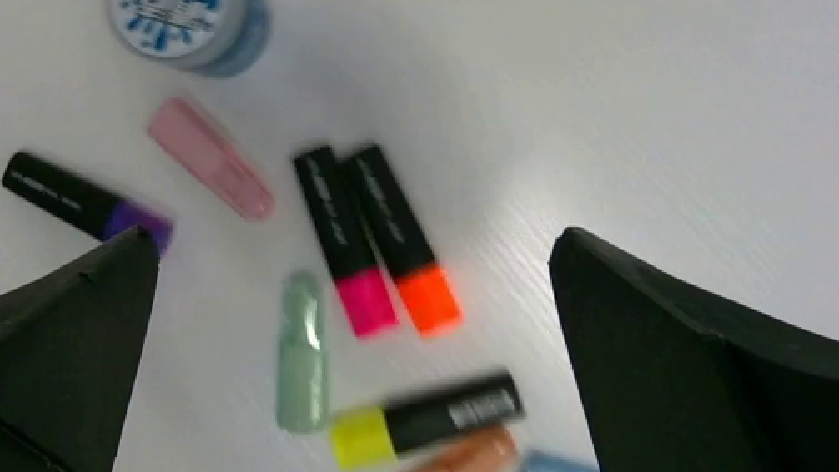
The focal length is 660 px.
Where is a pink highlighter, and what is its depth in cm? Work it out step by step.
Pixel: (189, 135)
Endpoints: (160, 107), (268, 214)
Apparent size = √((268 - 160)² + (214 - 107)²) = 152 px
True size ≈ 8.4 cm
Distance = focal length · true size / apparent size = 660 · 8.4 / 152 = 36.5 cm
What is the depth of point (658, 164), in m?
0.348
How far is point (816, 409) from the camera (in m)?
0.063
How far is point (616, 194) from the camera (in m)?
0.350
